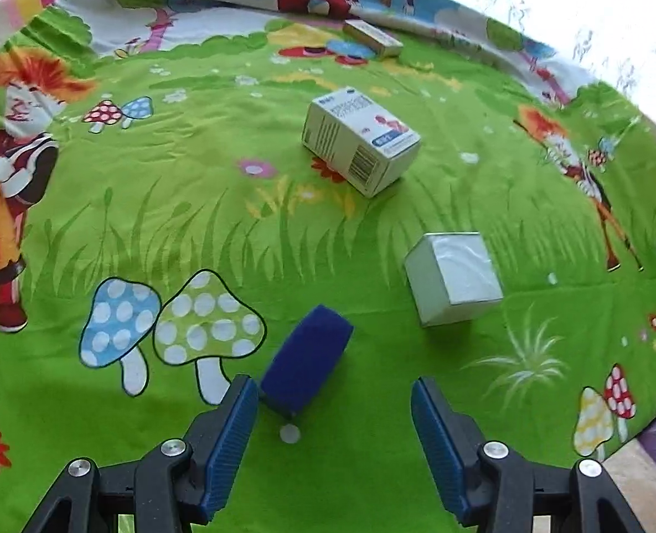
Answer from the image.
<question>I need to know: is the spot at pixel [583, 79] nearer the camera than the spot at pixel [329, 274] is?</question>
<answer>no</answer>
<question>Check which of the spot at pixel [421, 507] and the spot at pixel [554, 458] is farther from the camera. Use a full sentence.</question>
<answer>Looking at the spot at pixel [421, 507] and the spot at pixel [554, 458], the one further back is the spot at pixel [554, 458].</answer>
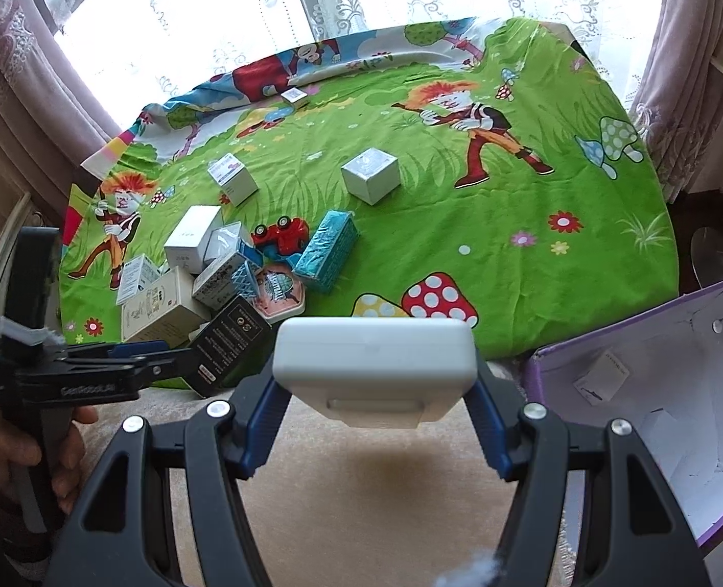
<question>I need to know: is the spot at pixel [538, 152] nearer the camera than the spot at pixel [149, 196] is?</question>
<answer>yes</answer>
<question>Check which of the spot at pixel [325, 52] and the spot at pixel [266, 440] is farther from the camera. Use a full sentence.</question>
<answer>Looking at the spot at pixel [325, 52] and the spot at pixel [266, 440], the one further back is the spot at pixel [325, 52].</answer>
